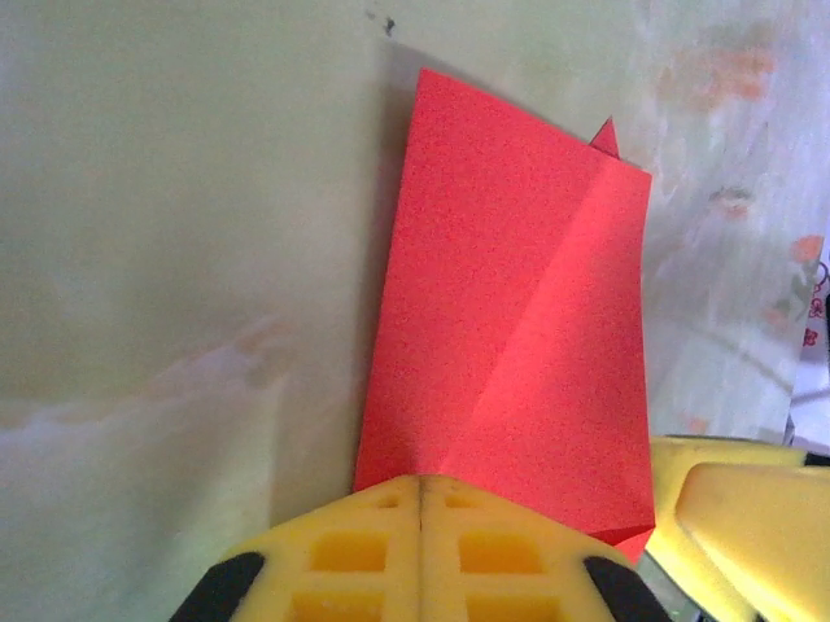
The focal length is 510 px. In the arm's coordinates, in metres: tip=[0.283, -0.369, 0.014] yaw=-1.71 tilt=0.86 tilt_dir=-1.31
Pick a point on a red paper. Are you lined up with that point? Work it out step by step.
Red paper: at (509, 376)
Spot straight below the gripper: (420, 469)
Offset right in the picture: about 0.022 m
Offset up in the picture: about 0.013 m
Picture right, in the arm's axes = (cos(yaw), sin(yaw)) = (cos(-1.71), sin(-1.71)) = (-0.139, -0.990)
Picture up, in the arm's axes = (-sin(yaw), cos(yaw)) = (0.990, -0.139)
Move = offset right * picture right + offset up * picture up = 0.022 * (-0.139, -0.990) + 0.013 * (0.990, -0.139) = (0.010, -0.024) m
New position = tip + move = (0.283, -0.369) + (0.010, -0.024) = (0.293, -0.393) m
Distance to move = sqrt(0.010^2 + (-0.024)^2) = 0.026 m
Lined up (within 0.02 m)? 0.026 >= 0.02, so no
